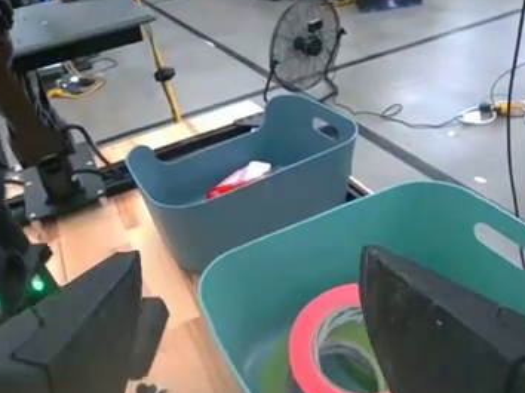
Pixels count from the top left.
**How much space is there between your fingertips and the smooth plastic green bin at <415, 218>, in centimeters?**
roughly 43.1 centimetres

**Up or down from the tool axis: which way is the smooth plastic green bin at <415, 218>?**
down

